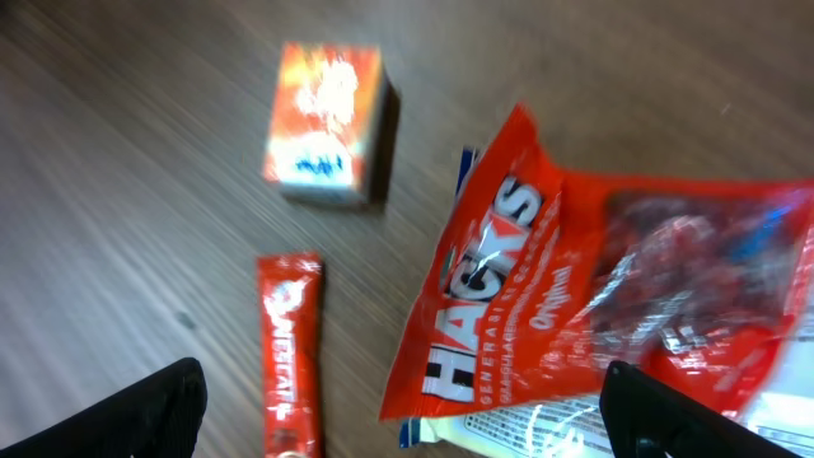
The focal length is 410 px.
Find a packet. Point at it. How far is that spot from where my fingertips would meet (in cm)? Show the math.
Where the fingertips would meet: pixel (402, 380), depth ≈ 9.5 cm
Packet: pixel (289, 272), depth ≈ 21.3 cm
Forward = object depth - fingertip depth = 21.3 - 9.5 = 11.8 cm
Right of the fingertips ≈ -5.8 cm
Down from the fingertips ≈ -1.2 cm
Distance = √(forward² + right² + down²) = √(11.8² + (-5.8)² + (-1.2)²) = 13.2 cm
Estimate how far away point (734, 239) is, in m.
0.132
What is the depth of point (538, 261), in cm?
14.7
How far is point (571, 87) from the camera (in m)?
0.218
